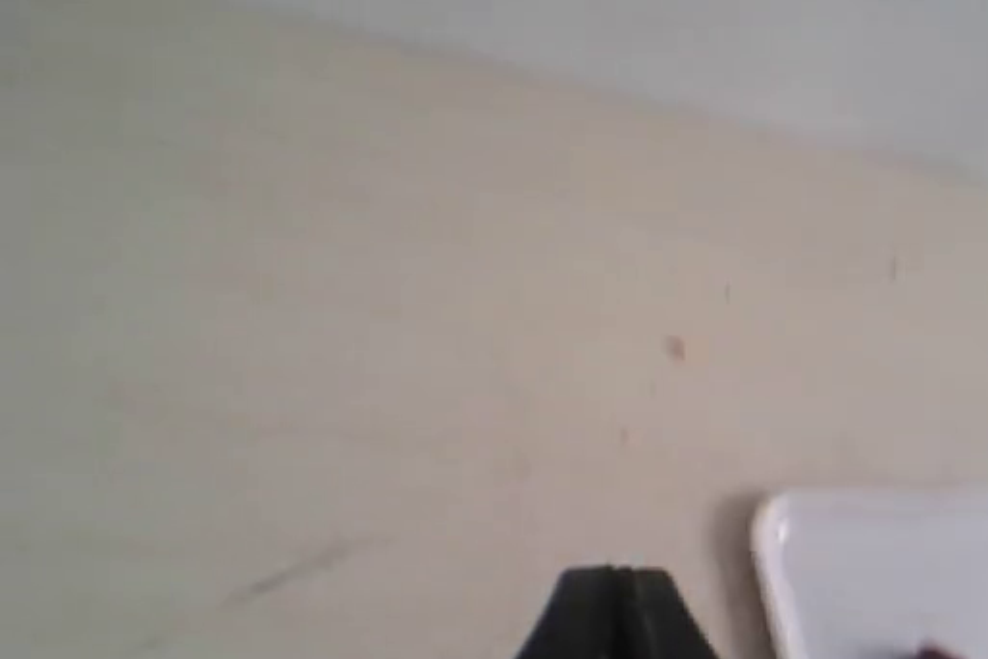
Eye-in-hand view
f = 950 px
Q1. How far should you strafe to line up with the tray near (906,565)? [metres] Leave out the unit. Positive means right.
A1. 0.137

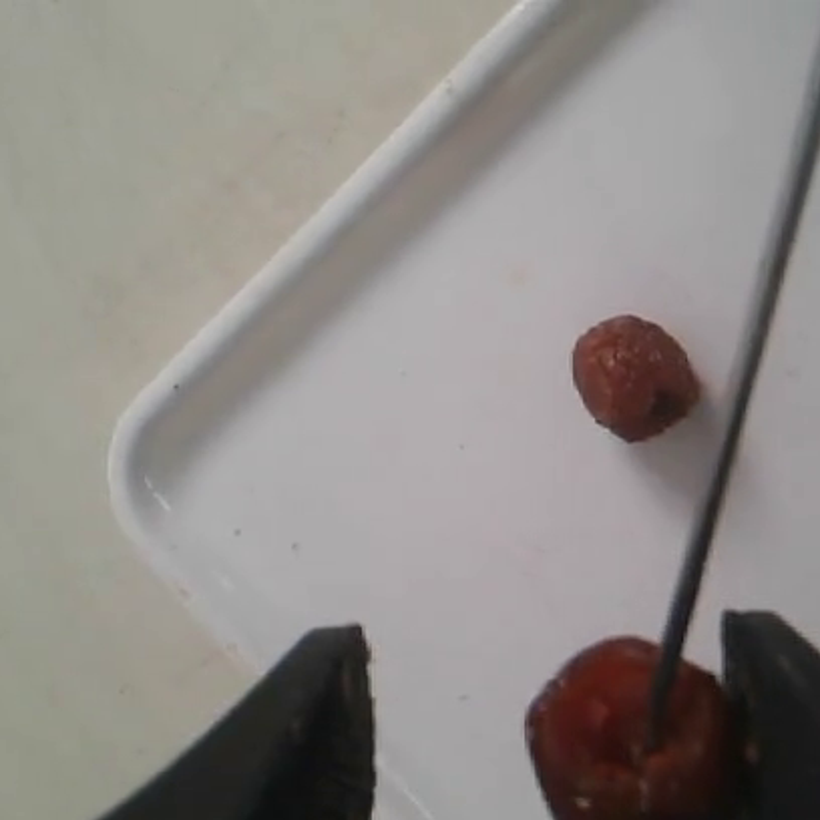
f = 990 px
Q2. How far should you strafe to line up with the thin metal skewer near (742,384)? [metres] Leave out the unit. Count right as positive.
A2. 0.047

